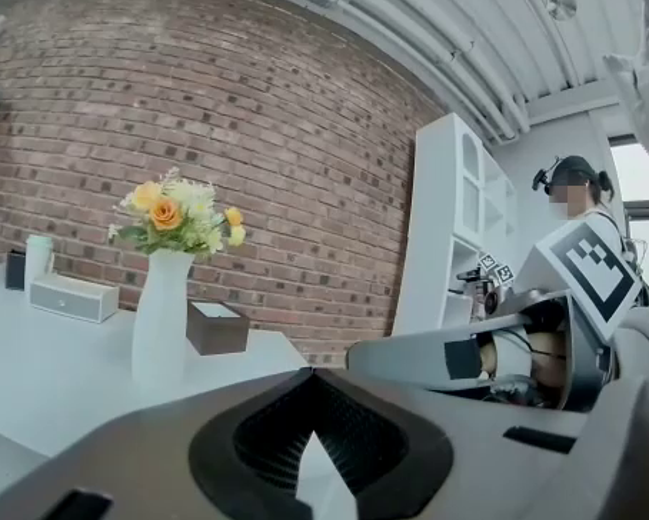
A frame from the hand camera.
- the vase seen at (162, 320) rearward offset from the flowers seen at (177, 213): 53 millimeters
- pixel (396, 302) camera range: 1182 millimeters
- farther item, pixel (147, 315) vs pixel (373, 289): Pixel (373, 289)
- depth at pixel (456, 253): 1113 millimeters
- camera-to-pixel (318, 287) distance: 949 millimeters
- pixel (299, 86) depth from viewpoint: 894 millimeters
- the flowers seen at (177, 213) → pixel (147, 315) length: 189 millimeters
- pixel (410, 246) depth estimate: 1094 millimeters
